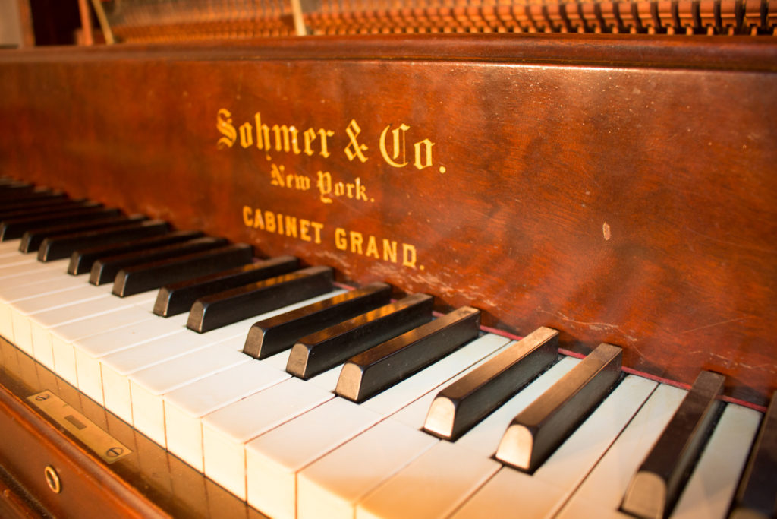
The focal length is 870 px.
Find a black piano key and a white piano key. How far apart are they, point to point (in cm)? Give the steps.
Black piano key: pixel (357, 334), depth: about 39.8 cm
White piano key: pixel (162, 355), depth: about 39.6 cm
Difference in the image plane: about 8.9 cm
Depth difference = 39.8 - 39.6 = 0.2 cm
Distance = sqrt(difference in the image plane^2 + depth difference^2) = sqrt(8.9^2 + 0.2^2) = 8.9 cm
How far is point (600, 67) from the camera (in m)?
0.361
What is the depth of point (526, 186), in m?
0.395
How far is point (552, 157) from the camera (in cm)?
38.4
